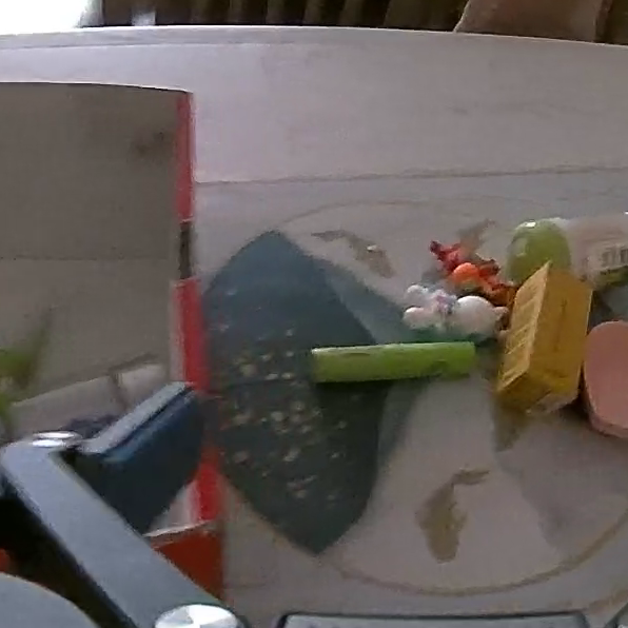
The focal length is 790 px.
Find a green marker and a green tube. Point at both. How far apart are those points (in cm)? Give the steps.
Green marker: at (393, 362), depth ≈ 37.4 cm
Green tube: at (1, 389), depth ≈ 30.3 cm
Offset across the image ≈ 17.0 cm
Depth offset = 37.4 - 30.3 = 7.1 cm
Straight-line distance = √(offset across the image² + depth offset²) = √(17.0² + 7.1²) = 18.4 cm
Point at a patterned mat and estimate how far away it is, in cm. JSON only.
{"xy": [291, 399], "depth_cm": 36.0}
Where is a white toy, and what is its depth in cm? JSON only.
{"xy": [454, 312], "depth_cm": 40.2}
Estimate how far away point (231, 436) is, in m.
0.34
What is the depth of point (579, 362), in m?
0.38
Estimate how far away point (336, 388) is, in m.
0.37
